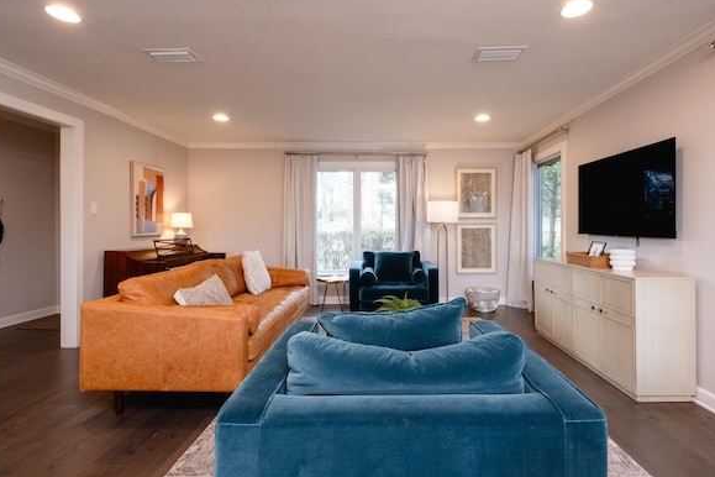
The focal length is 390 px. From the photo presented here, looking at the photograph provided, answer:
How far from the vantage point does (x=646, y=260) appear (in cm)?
318

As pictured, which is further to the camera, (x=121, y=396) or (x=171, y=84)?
(x=171, y=84)

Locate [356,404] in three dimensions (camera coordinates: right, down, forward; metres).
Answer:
(0.00, 0.43, 1.02)

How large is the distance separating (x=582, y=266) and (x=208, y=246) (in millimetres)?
4876

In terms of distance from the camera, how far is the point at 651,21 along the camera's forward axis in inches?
98.6

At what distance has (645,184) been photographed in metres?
3.09

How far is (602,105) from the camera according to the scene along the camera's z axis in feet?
12.6

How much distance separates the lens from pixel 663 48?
2.88 m

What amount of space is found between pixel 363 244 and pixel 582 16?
13.3ft

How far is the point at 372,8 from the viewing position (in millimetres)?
2290

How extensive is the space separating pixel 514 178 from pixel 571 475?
5241 mm

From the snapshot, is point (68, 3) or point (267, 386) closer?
point (267, 386)

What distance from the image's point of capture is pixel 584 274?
11.0 feet

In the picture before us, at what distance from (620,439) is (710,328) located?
106 centimetres

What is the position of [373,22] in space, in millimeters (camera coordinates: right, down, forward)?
(96, -1346, 2450)

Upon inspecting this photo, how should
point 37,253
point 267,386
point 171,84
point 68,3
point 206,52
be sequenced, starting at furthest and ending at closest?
point 37,253
point 171,84
point 206,52
point 68,3
point 267,386

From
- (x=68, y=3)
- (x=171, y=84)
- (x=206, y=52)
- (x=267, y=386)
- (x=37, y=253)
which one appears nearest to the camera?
(x=267, y=386)

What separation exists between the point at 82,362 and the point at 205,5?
2.25 m

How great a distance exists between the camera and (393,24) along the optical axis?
2473 mm

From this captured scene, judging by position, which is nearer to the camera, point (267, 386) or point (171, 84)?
point (267, 386)

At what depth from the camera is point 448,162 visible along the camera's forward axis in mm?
5905

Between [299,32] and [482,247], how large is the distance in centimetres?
428

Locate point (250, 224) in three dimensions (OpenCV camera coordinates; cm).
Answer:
(-164, -22, 588)
